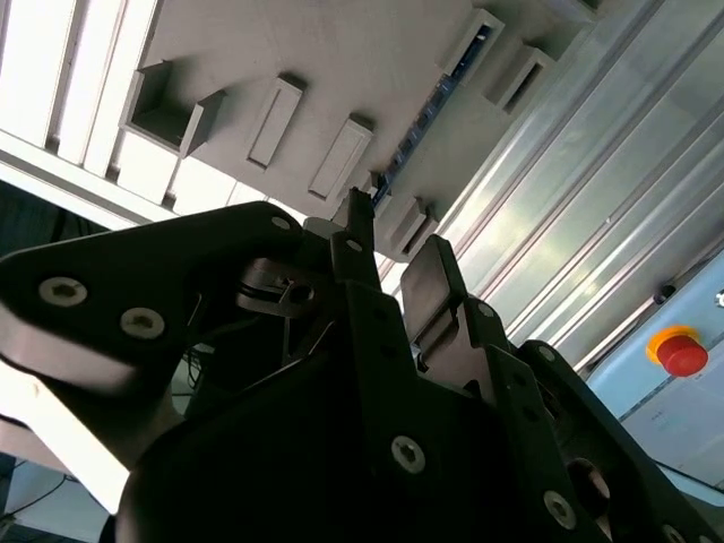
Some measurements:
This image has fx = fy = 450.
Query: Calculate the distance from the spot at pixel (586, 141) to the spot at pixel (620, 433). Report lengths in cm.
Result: 23.9 cm
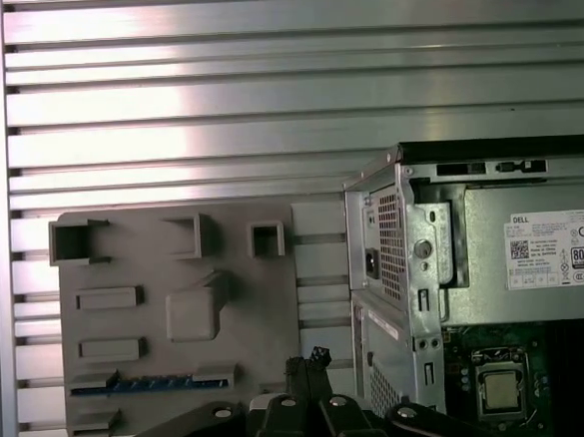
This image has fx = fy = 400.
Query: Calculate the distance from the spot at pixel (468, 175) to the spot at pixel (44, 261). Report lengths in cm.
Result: 36.7 cm
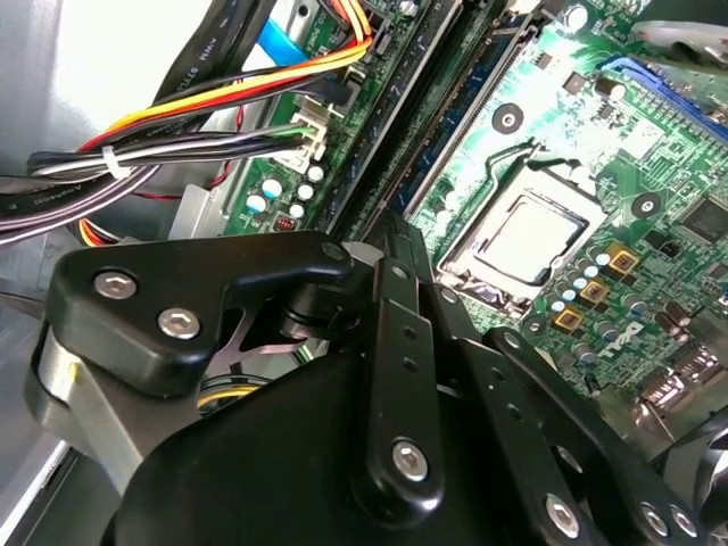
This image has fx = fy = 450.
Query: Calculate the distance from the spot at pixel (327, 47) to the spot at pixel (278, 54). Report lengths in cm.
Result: 3.9 cm
